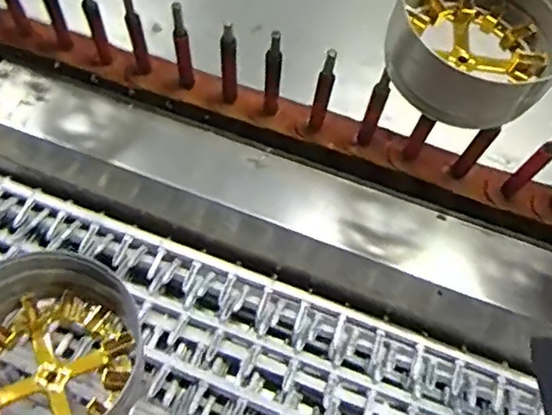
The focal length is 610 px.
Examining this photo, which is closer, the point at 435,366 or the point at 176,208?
the point at 435,366

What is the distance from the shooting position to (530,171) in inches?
24.02

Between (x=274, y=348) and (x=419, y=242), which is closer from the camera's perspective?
(x=274, y=348)

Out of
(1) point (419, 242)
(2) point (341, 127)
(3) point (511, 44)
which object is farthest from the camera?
(1) point (419, 242)

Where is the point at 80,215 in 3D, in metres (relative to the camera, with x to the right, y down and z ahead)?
(-0.251, 0.010, 0.772)

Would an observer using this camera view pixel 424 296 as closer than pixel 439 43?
No

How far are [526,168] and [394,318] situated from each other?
9.13 inches

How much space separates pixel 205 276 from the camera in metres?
0.75

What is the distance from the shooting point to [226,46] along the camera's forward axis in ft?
1.99

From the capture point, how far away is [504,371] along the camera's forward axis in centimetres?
71.2

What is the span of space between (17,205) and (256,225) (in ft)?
1.02

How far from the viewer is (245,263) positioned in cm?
76.1

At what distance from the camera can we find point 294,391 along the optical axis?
736mm

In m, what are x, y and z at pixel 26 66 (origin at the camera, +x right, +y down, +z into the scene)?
(-0.317, -0.178, 0.750)

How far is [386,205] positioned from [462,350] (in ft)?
0.74

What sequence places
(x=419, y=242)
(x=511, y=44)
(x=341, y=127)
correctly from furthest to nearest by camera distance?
(x=419, y=242) > (x=341, y=127) > (x=511, y=44)

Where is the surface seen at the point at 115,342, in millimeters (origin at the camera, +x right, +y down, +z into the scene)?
(-123, 103, 465)

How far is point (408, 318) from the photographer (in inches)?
28.43

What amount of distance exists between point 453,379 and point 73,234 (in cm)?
48.9

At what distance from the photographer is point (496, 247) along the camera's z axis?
2.571 ft

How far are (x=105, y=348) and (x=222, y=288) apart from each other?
0.28m

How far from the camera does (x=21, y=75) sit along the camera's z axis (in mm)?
739

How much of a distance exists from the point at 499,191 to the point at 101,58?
1.570 feet
